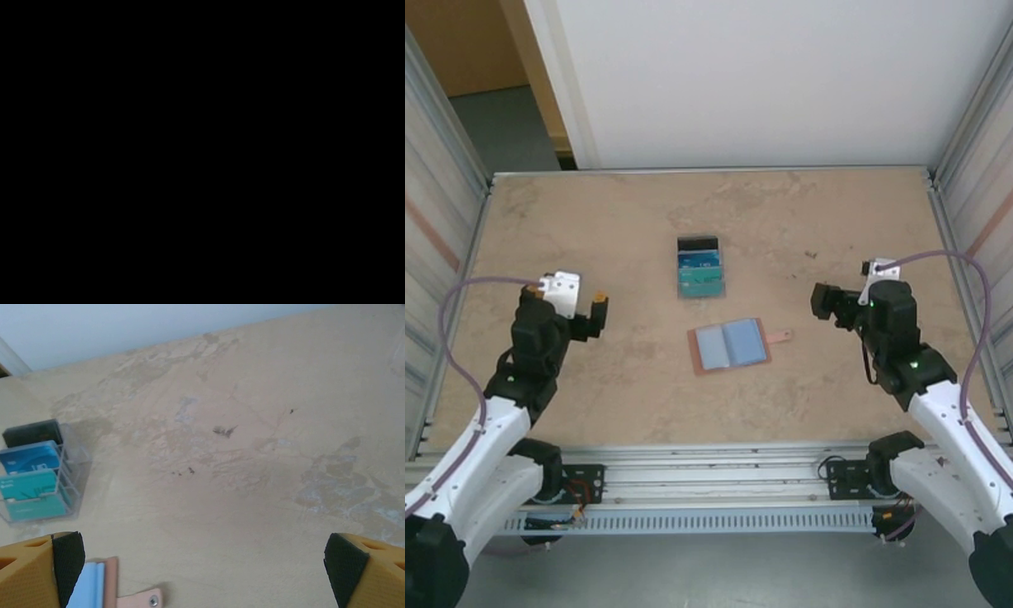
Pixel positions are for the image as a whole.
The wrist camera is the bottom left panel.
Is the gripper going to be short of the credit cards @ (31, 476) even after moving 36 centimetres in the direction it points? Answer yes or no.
no

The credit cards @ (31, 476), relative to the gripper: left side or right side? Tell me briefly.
Left, as far as I can tell.

